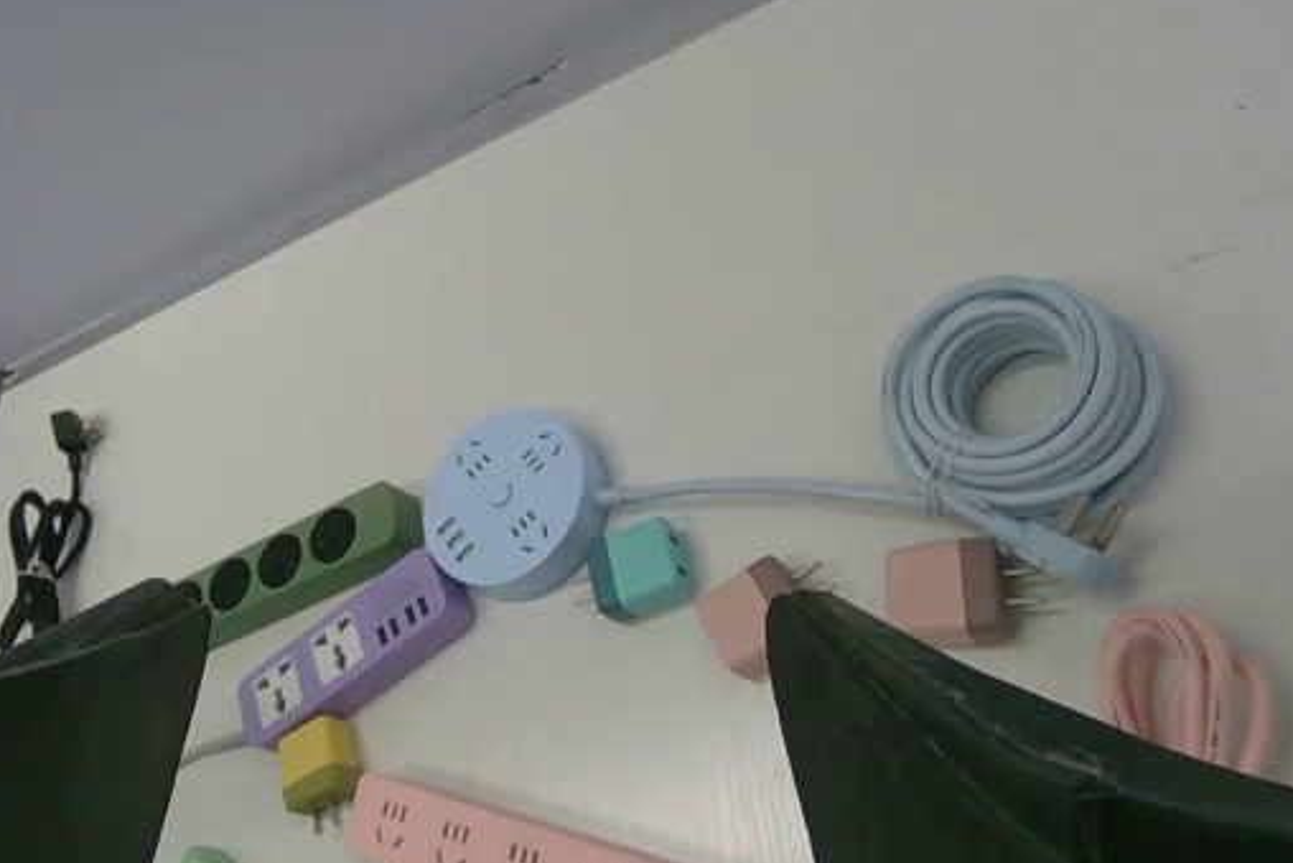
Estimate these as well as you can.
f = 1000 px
[request] The yellow plug @ (x=321, y=767) lands on which side, left or right, if the image is flipped side-to-side?
[reply] right
[request] Suppose the teal plug @ (x=640, y=566) gets towed away from the yellow plug @ (x=321, y=767). Which side of the teal plug @ (x=640, y=566) is at the back, right or left?
[reply] left
[request] Suppose the image is a map with north at the top. Is the teal plug @ (x=640, y=566) north of the yellow plug @ (x=321, y=767)?
[reply] yes
